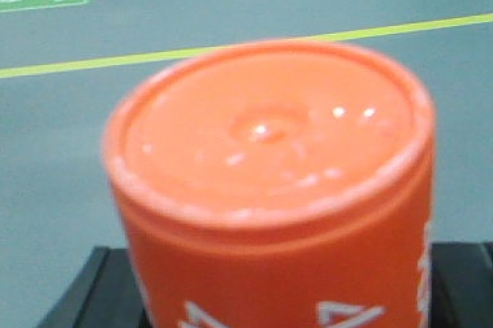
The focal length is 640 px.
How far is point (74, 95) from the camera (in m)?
1.972
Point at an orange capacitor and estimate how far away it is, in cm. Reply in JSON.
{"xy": [281, 253], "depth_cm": 7.3}
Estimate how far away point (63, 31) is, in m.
2.326
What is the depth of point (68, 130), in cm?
182.0
